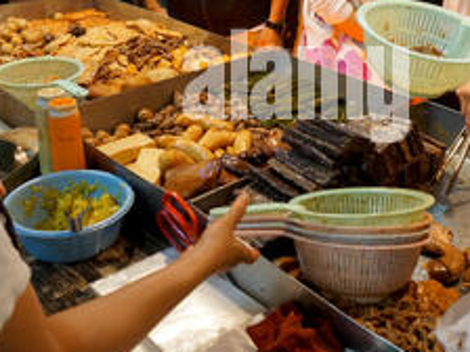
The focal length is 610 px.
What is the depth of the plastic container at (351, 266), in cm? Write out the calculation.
Edge pixels: (293, 241), (424, 243)
True size ≈ 31.8 cm
Size in the image = √((424 - 293)² + (243 - 241)²) = 131 px
Depth = focal length · true size / size in the image = 610 · 31.8 / 131 = 148.1 cm
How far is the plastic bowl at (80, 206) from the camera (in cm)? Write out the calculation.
Edge pixels: (3, 204), (134, 204)
True size ≈ 36.3 cm
Size in the image = 134 - 3 = 131 px
Depth = focal length · true size / size in the image = 610 · 36.3 / 131 = 169.0 cm
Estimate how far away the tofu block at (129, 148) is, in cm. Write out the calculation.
Edge pixels: (104, 155), (152, 139)
True size ≈ 17.9 cm
Size in the image = √((152 - 104)² + (155 - 139)²) = 51 px
Depth = focal length · true size / size in the image = 610 · 17.9 / 51 = 214.1 cm
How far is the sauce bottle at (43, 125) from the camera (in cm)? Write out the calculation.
Edge pixels: (51, 86), (42, 173)
True size ≈ 26.9 cm
Size in the image = √((51 - 42)² + (173 - 86)²) = 87 px
Depth = focal length · true size / size in the image = 610 · 26.9 / 87 = 188.6 cm
